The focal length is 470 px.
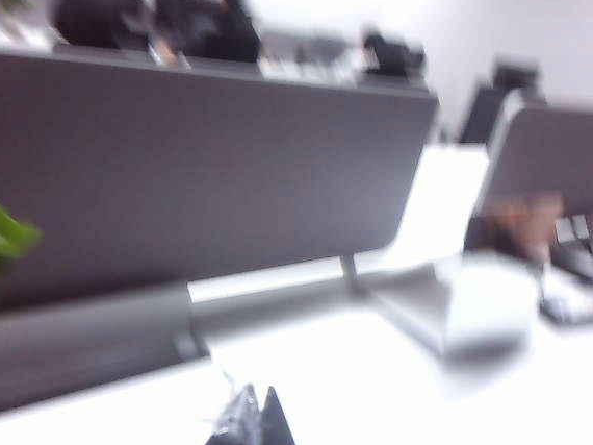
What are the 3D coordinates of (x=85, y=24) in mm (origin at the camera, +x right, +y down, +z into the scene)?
(-715, -672, 1612)

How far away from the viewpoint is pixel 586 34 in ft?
10.506

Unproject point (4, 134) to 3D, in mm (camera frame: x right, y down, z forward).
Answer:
(-302, -91, 495)

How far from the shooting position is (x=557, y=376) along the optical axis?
0.663 meters

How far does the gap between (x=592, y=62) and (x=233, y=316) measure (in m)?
3.503

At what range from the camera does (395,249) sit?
0.970 m

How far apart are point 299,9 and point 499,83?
6.414ft

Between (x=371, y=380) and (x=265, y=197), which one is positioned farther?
(x=265, y=197)

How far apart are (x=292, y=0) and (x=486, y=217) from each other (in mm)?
3455

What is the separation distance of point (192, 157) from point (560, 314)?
2.127ft

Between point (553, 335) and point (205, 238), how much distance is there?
22.64 inches

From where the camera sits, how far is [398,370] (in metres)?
0.629

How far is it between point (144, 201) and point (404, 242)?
595mm

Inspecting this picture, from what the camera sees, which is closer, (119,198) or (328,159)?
(119,198)

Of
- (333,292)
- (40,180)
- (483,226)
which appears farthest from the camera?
(483,226)

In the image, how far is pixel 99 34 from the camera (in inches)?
63.36

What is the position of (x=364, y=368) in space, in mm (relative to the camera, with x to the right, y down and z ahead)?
(89, 191, 622)

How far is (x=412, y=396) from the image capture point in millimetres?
587

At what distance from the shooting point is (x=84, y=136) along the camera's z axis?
1.759ft

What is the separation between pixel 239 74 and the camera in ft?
1.969

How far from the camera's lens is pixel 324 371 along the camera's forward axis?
0.606m

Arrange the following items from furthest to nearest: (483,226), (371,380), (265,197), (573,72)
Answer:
(573,72), (483,226), (265,197), (371,380)

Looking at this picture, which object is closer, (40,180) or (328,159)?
(40,180)
